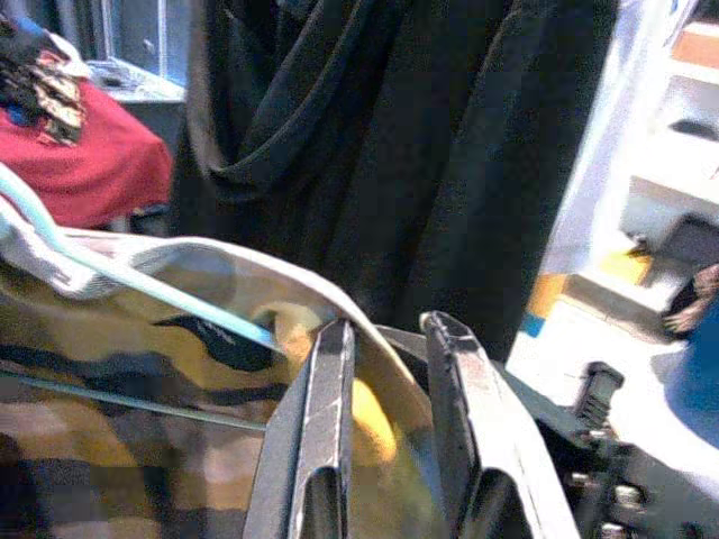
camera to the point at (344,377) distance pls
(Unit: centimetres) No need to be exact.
8
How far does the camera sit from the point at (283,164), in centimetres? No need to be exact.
39
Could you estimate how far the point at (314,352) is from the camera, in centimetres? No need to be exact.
9
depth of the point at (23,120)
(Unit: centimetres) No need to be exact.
104
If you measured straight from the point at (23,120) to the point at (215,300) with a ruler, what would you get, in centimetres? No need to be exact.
124
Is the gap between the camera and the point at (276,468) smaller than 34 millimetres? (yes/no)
No.
